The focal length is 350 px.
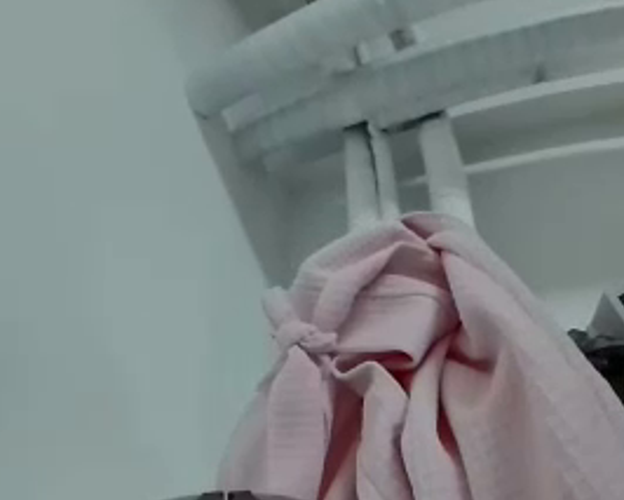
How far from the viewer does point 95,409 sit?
1.301 feet

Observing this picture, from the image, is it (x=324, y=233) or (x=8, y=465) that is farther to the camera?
(x=324, y=233)

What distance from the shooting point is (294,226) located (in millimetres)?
973

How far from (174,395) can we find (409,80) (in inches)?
35.47

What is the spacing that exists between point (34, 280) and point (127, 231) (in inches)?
7.06

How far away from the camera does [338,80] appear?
0.865 m

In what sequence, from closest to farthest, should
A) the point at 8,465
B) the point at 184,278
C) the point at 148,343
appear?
the point at 8,465 < the point at 148,343 < the point at 184,278

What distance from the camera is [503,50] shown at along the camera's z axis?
78.6 centimetres

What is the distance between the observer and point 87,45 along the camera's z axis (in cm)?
54.0

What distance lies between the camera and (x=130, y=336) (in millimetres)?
479

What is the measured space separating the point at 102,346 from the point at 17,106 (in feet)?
1.272

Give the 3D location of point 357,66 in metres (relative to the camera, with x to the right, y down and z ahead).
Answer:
(0.120, -0.438, 0.849)

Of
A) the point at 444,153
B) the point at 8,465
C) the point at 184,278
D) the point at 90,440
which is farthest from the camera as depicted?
the point at 444,153

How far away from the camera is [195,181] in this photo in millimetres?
692

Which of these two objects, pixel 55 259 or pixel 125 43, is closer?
pixel 55 259

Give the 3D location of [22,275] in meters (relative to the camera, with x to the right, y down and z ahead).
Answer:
(-0.371, 0.020, 0.362)

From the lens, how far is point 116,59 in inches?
23.22

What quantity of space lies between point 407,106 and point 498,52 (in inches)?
9.96

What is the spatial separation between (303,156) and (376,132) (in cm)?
22.3

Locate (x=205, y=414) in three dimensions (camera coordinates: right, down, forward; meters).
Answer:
(-0.183, 0.292, 0.563)

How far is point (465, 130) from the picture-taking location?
3.435 feet

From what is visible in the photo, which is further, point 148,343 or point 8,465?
point 148,343

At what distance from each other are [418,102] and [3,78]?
2.869 feet
